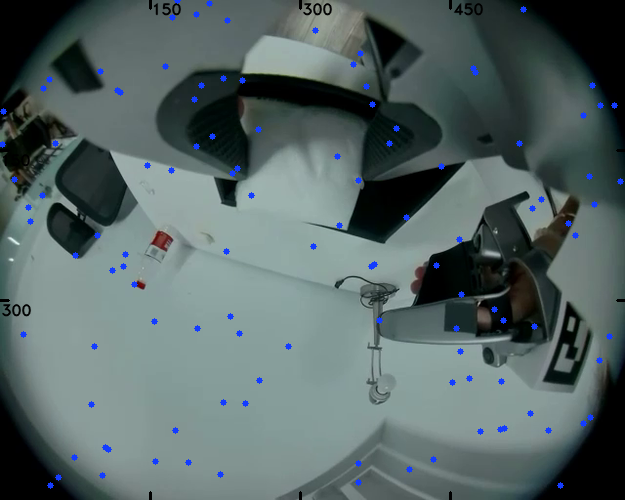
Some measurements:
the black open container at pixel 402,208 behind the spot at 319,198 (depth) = 4.9 cm
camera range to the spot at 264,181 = 8.0 cm
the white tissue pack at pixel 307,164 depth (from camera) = 7.8 cm
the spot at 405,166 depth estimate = 5.8 cm
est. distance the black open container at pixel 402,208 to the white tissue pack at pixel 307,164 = 12.0 cm
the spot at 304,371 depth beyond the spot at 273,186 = 39.7 cm
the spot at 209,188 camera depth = 25.5 cm
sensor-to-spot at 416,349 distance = 55.3 cm
